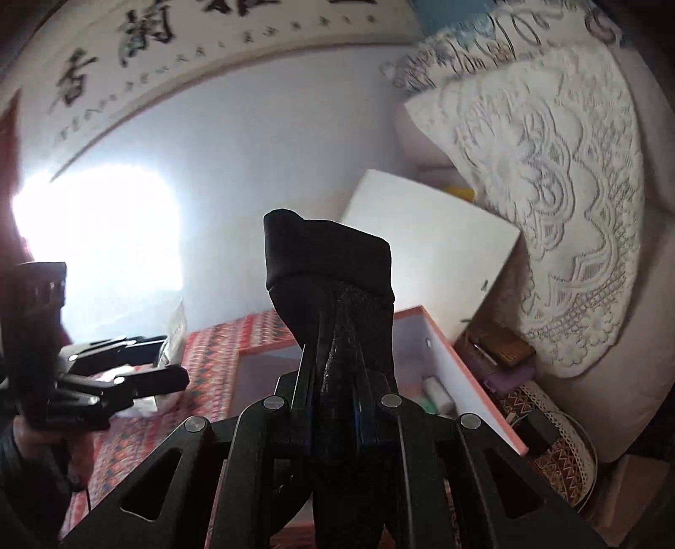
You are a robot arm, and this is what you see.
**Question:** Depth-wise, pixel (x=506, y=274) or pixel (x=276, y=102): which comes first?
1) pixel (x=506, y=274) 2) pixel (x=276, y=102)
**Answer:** 1

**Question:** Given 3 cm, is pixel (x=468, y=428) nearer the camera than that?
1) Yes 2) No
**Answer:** 2

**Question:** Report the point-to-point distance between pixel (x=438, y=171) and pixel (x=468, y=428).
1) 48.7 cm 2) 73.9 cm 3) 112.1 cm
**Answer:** 2

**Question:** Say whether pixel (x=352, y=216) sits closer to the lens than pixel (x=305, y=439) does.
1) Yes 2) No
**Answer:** 2

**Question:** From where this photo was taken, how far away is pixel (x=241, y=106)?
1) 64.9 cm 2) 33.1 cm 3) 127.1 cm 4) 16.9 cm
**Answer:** 1

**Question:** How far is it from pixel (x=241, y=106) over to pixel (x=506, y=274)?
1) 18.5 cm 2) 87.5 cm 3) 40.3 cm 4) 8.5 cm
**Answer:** 2

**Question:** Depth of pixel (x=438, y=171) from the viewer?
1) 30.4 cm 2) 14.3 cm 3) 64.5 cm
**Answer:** 3

